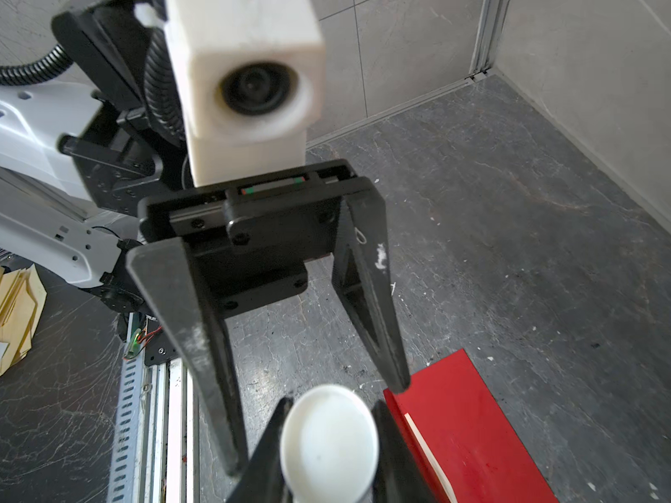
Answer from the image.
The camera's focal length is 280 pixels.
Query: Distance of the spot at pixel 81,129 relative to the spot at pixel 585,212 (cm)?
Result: 59.8cm
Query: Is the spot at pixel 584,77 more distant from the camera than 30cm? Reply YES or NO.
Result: YES
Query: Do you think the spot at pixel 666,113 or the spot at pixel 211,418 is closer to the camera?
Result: the spot at pixel 211,418
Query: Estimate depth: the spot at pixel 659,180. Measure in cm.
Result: 40.4cm
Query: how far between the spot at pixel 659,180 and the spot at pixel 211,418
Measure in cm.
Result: 61.2cm
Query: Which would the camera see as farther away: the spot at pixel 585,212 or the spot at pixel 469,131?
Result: the spot at pixel 469,131
